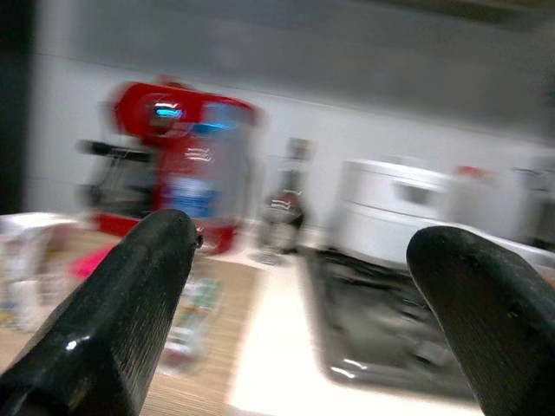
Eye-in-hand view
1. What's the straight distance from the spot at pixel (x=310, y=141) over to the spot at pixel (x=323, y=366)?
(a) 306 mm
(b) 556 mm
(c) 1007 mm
b
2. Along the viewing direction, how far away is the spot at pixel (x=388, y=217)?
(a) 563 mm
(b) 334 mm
a
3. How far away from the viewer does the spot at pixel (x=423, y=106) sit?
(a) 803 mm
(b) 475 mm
a
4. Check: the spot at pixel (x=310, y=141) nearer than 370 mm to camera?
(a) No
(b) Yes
a
